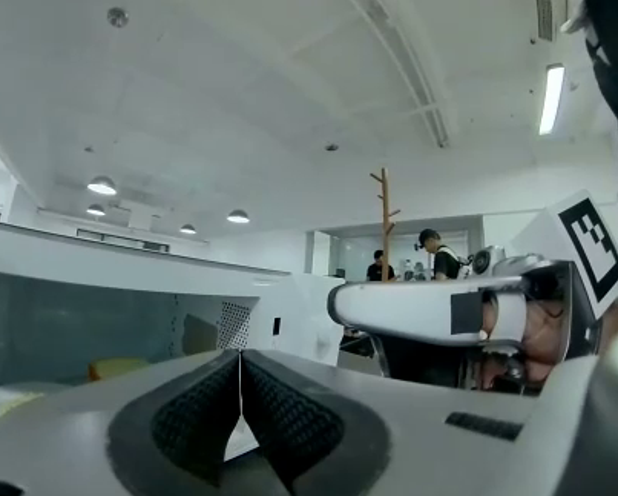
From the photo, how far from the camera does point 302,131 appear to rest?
3809mm

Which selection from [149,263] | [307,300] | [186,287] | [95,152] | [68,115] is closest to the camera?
[149,263]

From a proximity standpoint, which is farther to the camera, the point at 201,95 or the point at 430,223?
the point at 430,223

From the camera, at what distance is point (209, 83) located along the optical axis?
254.9 cm

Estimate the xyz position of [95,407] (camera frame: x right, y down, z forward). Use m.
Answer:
(-0.057, 0.049, 0.040)

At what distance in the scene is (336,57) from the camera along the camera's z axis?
7.962 ft

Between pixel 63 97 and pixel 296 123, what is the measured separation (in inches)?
146.58

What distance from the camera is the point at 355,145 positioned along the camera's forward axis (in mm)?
4239

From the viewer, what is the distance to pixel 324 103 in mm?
3212

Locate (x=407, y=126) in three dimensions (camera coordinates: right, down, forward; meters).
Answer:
(1.716, -1.955, 3.679)

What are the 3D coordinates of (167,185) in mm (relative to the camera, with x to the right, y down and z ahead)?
(-3317, -1552, 4742)

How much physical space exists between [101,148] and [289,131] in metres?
3.615

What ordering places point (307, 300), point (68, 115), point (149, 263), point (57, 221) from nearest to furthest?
1. point (149, 263)
2. point (307, 300)
3. point (68, 115)
4. point (57, 221)

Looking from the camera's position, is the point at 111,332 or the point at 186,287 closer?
the point at 186,287

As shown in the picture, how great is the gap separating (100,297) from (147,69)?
3.376 metres

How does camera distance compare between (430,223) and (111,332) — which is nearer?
(111,332)

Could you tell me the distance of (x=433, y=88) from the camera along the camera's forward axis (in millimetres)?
2667

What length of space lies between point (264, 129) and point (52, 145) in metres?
3.921

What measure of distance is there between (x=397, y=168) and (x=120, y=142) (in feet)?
17.056

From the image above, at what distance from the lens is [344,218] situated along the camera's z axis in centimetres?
477.4

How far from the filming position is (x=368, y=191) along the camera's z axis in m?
4.560

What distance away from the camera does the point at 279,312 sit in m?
0.282

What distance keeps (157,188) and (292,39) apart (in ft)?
14.983
